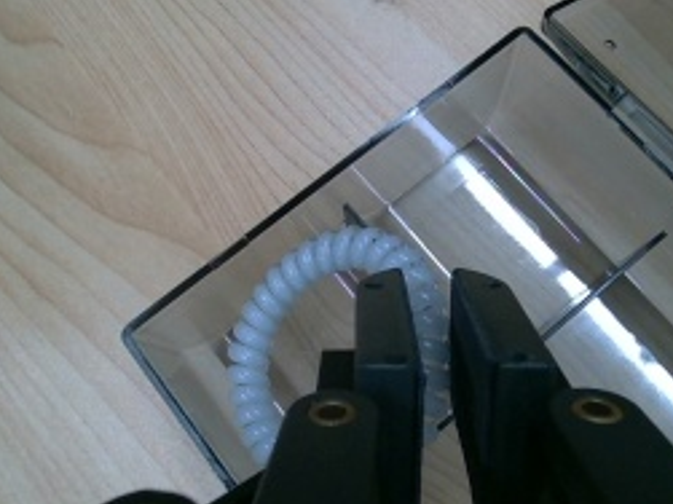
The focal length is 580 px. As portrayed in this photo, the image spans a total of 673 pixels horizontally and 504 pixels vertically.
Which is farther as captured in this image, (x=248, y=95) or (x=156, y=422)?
(x=248, y=95)

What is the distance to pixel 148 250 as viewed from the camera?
0.187 metres

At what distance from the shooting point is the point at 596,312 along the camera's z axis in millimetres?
167

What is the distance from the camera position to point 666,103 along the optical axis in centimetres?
18.1

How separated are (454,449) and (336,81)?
12.3 cm

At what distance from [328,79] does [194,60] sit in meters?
0.047

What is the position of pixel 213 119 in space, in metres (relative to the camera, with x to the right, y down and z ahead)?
(-0.040, -0.044, 0.198)

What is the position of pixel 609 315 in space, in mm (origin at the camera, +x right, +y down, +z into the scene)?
(81, 19, 167)

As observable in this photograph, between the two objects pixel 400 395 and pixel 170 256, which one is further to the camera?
pixel 170 256

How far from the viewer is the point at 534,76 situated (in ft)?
0.512

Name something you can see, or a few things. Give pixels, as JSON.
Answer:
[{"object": "clear plastic box", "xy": [481, 127]}, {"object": "white coiled hair tie", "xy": [272, 317]}]

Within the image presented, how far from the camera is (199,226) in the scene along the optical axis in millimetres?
188

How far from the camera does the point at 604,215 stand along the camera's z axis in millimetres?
174

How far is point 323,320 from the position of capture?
6.92 inches

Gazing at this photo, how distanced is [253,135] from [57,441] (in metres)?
0.110

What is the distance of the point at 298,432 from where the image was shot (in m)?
0.065

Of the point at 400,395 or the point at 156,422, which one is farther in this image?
the point at 156,422

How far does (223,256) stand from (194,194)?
0.200ft
